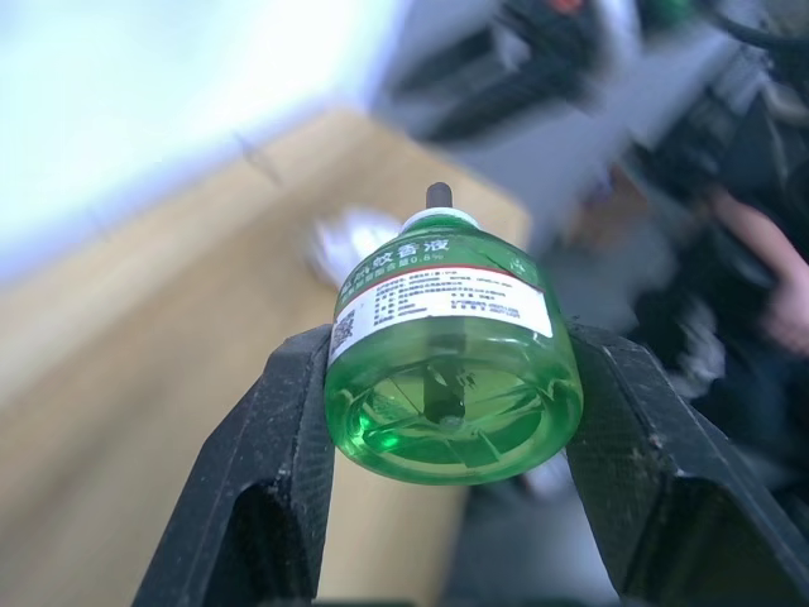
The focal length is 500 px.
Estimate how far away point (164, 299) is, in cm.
31.6
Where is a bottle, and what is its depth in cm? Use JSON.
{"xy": [445, 350], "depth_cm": 6.8}
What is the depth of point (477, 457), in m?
0.08
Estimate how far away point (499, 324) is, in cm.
6.9
